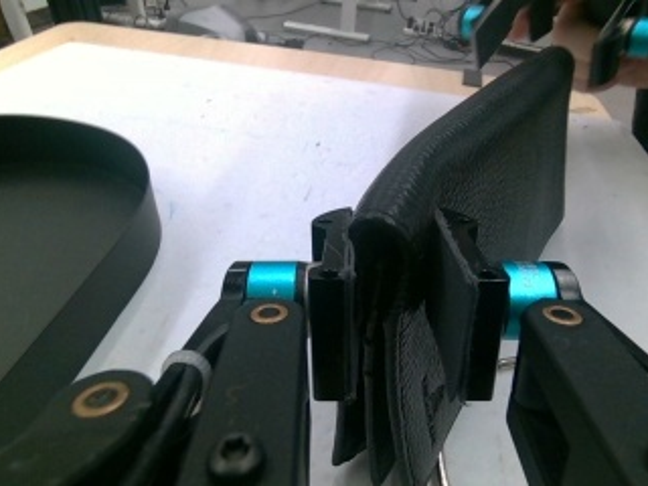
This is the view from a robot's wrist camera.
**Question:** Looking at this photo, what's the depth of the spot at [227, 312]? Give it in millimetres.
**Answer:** 83

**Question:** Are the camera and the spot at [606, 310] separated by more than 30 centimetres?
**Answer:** Nope.

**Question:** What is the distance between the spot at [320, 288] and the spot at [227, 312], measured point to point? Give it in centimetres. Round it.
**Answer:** 2

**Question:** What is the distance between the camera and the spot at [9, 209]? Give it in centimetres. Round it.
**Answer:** 23

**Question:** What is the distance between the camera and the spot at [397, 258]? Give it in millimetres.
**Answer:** 89

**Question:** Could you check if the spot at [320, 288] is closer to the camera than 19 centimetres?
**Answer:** Yep.

